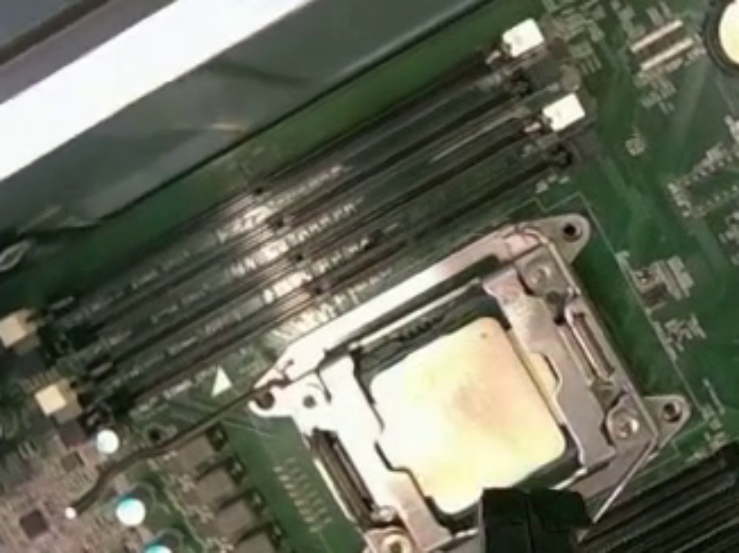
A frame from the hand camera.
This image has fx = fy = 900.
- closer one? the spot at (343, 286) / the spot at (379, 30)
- The spot at (379, 30)
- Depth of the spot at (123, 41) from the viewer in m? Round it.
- Approximately 0.09 meters
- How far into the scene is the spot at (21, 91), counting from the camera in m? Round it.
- Approximately 0.09 meters
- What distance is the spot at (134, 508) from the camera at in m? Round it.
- Approximately 0.26 meters
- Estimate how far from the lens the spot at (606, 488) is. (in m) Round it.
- Approximately 0.24 meters
